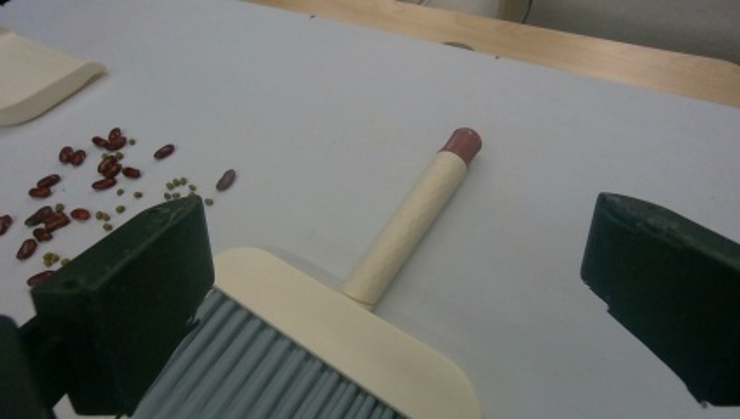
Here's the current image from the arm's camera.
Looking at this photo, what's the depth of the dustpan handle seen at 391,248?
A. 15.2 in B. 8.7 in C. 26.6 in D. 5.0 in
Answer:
B
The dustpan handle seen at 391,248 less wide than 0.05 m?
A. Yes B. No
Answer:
A
